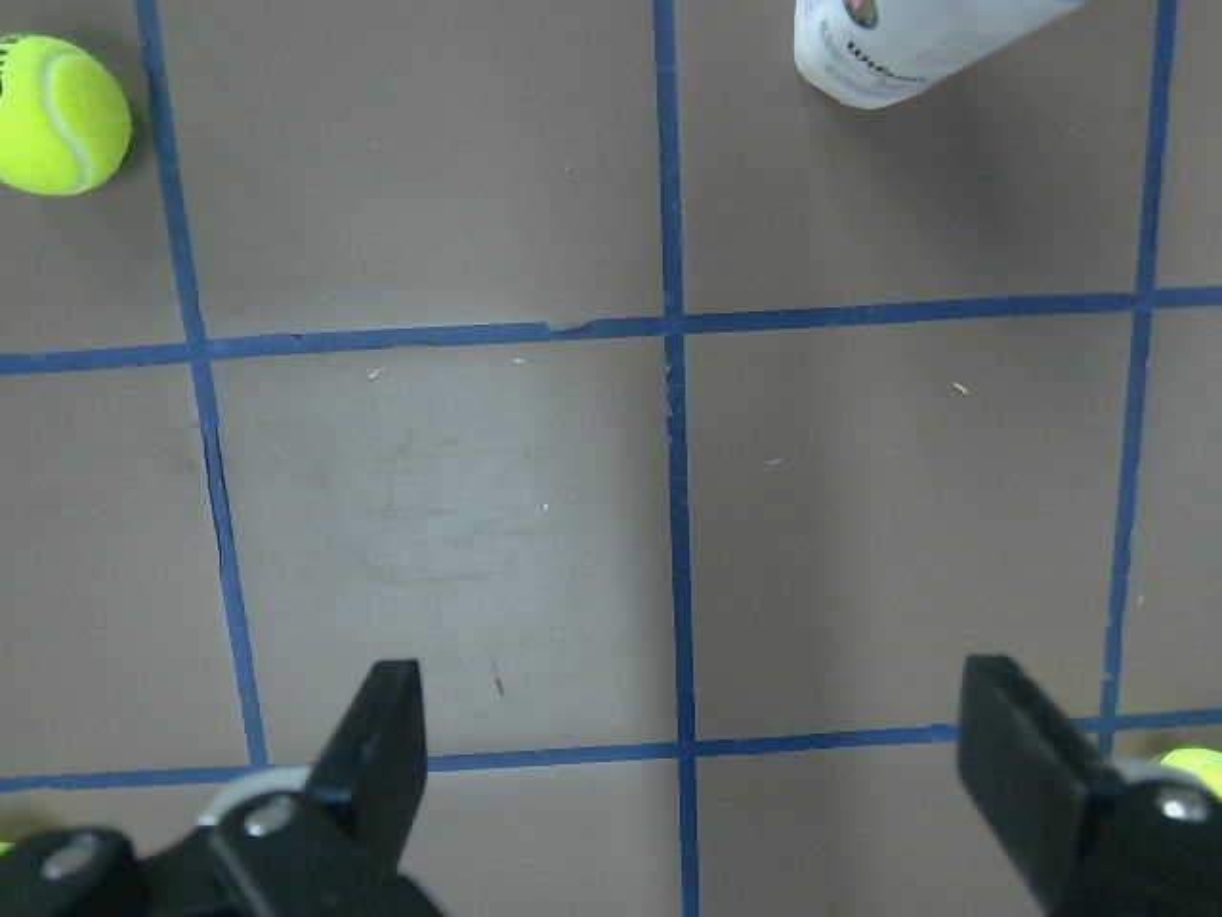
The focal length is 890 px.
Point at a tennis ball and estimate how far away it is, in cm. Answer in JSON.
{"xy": [65, 119], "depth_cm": 37.2}
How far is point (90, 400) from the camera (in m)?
0.451
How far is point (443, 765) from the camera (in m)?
0.502
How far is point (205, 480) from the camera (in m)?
0.462
